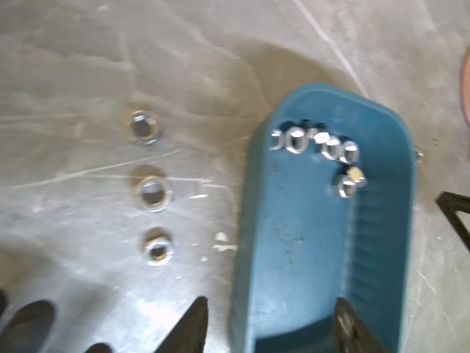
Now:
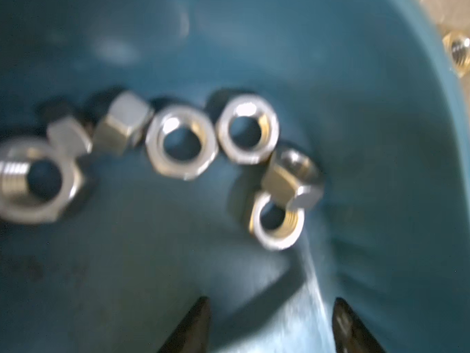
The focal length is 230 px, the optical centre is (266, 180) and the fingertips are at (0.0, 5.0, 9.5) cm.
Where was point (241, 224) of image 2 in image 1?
[333, 184]
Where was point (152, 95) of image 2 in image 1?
[329, 130]
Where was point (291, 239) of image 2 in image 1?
[348, 196]
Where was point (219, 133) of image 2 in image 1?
[341, 150]
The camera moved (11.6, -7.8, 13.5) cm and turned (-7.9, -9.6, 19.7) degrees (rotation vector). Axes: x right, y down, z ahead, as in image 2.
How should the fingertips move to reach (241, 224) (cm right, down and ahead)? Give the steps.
In image 1: (333, 184)
Lens distortion: small
Corrected for the turn = (333, 184) rotated by (7.9, 9.6, -19.7) degrees = (369, 120)
Parallax in x = 369 - 241 = 128 px
Pixels from centre = 369 - 266 = 103 px
Depth = (focal length * move right - pixels from centre * move ahead) / parallax = (230 * 11.6 - 103 * 13.5) / 128 = (2668 - 1390.5) / 128 = 1277.5 / 128 = 10.0 cm
Right of the camera = (x - centre x) * depth / focal length = (241 - 266) * 10.0 / 230 = -1.1 cm
Down from the camera = (y - centre y) * depth / focal length = (224 - 180) * 10.0 / 230 = 1.9 cm
From the fingertips = (right, down, depth) - fingertips = (-1.1, 1.9, 10.0) - (0.0, 5.0, 9.5) = (-1.1, -3.1, 0.5) cm
Between the fingers? no
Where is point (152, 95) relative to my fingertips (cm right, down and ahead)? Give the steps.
In image 1: (329, 130)
Lens distortion: small
Corrected for the turn = (329, 130) rotated by (7.9, 9.6, -19.7) degrees = (347, 64)
Parallax in x = 347 - 152 = 195 px
Pixels from centre = 347 - 266 = 81 px
Depth = (focal length * move right - pixels from centre * move ahead) / parallax = (230 * 11.6 - 81 * 13.5) / 195 = (2668 - 1093.5) / 195 = 1574.5 / 195 = 8.1 cm
Right of the camera ≈ -4.0 cm
Down from the camera ≈ -2.8 cm
From the fingertips = (right, down, depth) - fingertips = (-4.0, -2.8, 8.1) - (0.0, 5.0, 9.5) = (-4.0, -7.8, -1.4) cm
Between the fingers? no
